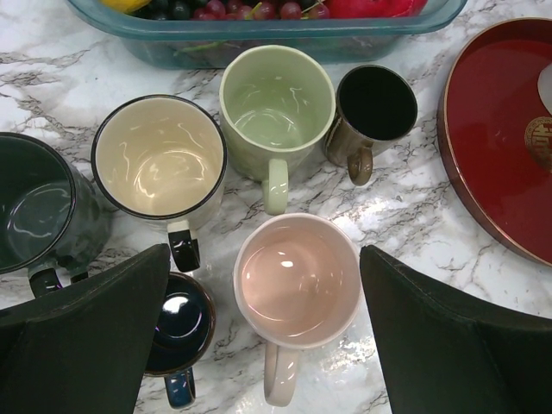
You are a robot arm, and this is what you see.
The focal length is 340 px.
Gripper yanks the blue mug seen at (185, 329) sideways, camera view: which way does it go, left or right? Answer in JSON.

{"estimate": "right"}

Would the blue mug be on the left or right hand side of a person looking over the camera's shoulder? Answer in JSON.

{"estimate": "left"}

